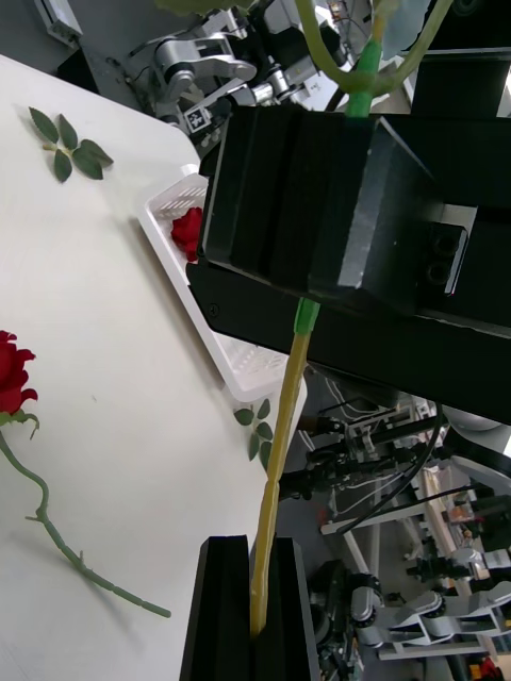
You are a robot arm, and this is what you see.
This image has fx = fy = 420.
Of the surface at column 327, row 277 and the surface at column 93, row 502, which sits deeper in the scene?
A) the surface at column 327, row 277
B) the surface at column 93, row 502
B)
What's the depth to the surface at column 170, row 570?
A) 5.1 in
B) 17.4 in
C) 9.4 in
B)
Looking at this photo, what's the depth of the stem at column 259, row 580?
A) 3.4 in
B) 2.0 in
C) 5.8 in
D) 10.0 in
A)
